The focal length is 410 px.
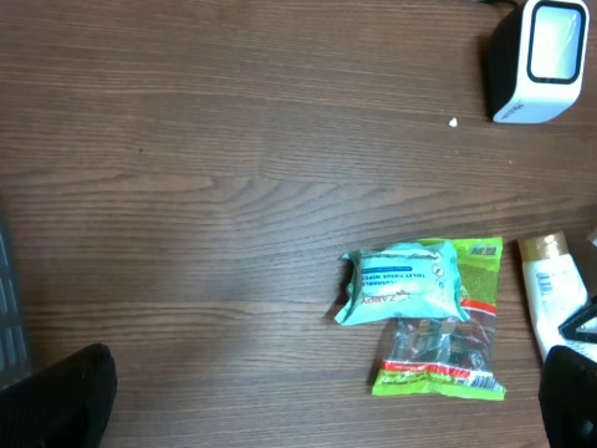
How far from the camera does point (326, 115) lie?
44.7 centimetres

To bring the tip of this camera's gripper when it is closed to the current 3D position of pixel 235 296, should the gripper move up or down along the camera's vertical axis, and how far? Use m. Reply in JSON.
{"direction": "down", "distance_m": 0.037}

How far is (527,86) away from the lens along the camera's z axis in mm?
425

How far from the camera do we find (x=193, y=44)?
1.416 ft

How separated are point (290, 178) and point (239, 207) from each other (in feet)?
0.202

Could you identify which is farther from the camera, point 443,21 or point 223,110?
point 443,21

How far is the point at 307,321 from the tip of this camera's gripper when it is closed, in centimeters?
32.1

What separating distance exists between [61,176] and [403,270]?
0.336 m

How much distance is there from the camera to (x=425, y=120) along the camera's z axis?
0.468 meters

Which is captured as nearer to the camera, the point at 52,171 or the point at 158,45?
the point at 52,171

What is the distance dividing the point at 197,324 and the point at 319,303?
0.121 meters

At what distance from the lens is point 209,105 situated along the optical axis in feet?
1.393

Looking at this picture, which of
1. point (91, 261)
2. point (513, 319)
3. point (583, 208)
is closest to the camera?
point (91, 261)

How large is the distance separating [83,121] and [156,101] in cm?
7.0

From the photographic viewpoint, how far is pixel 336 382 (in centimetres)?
40.5

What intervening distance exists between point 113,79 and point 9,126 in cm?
10.3

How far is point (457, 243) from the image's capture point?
431 mm

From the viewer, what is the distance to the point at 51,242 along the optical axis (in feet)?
1.246

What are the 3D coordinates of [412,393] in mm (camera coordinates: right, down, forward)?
(120, 179, 417)

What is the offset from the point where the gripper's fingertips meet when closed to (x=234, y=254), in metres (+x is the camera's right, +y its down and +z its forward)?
(-0.068, -0.004, 0.312)

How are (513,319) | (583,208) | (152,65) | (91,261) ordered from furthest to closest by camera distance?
1. (583,208)
2. (513,319)
3. (152,65)
4. (91,261)

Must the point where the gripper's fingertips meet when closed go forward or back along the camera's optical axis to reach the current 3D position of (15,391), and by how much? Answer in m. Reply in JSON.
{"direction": "back", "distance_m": 0.023}

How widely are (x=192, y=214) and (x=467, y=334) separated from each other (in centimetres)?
30.2

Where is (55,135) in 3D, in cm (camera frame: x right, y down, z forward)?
(-23.0, -8.4, 39.4)

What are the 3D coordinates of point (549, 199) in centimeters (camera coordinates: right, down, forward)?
(31.3, -3.0, 48.3)

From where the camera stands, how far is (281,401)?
0.394 meters

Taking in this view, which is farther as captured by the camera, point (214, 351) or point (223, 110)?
point (223, 110)
